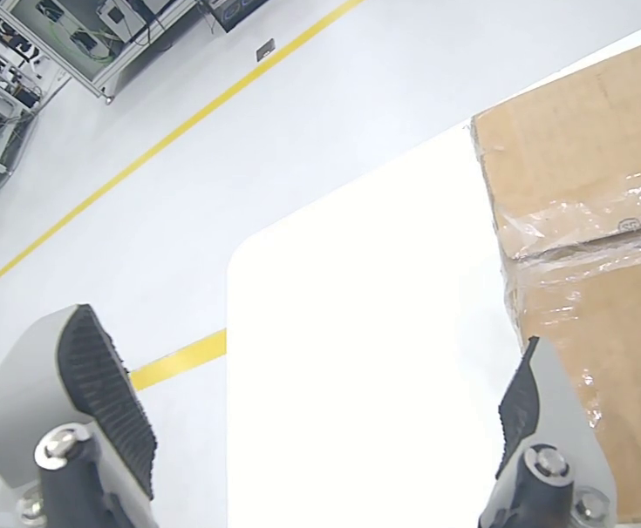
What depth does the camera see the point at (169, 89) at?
2.733 meters

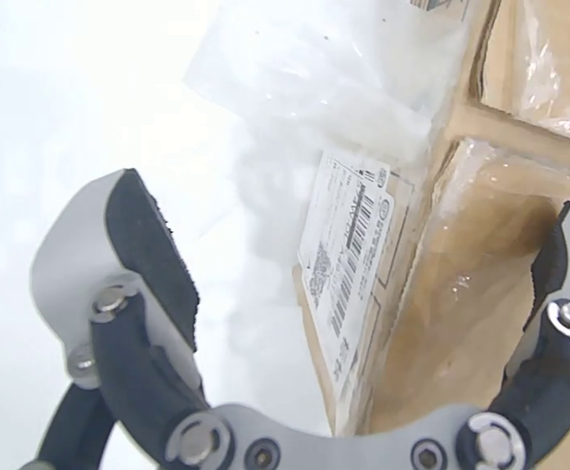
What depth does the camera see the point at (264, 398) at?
0.306 meters

